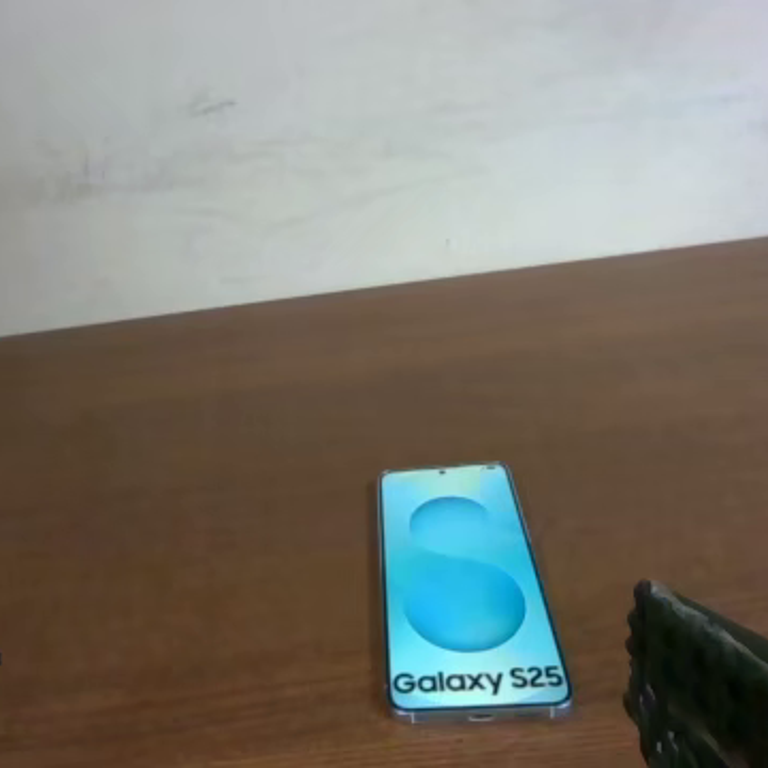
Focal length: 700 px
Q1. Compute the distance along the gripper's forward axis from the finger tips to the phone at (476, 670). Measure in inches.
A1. 4.8 in.

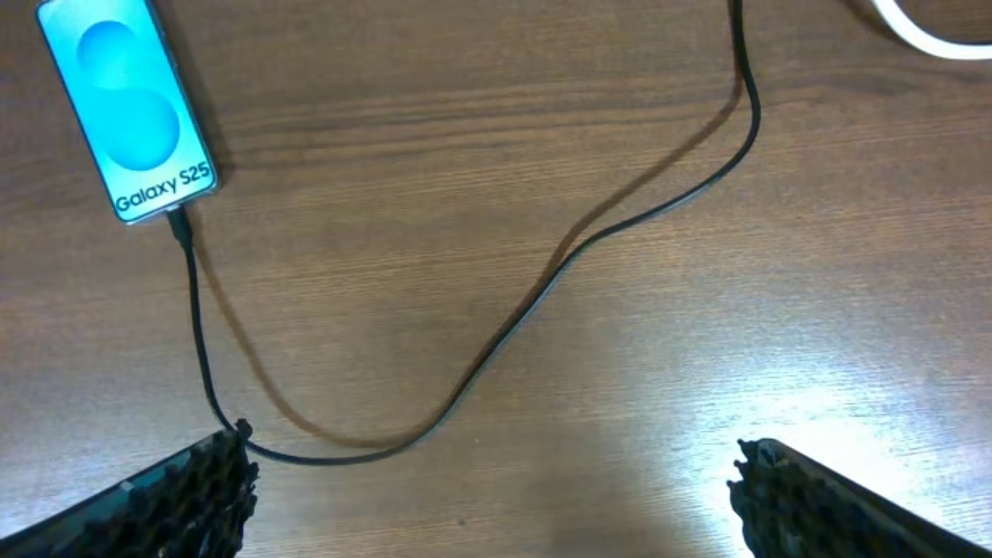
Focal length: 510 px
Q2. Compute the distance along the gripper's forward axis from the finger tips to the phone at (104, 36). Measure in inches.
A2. 10.7 in.

